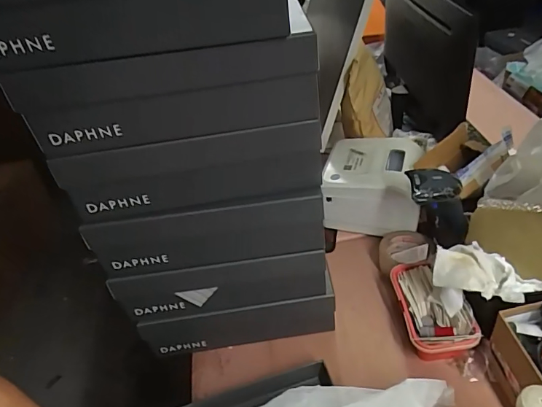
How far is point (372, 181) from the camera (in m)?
0.806
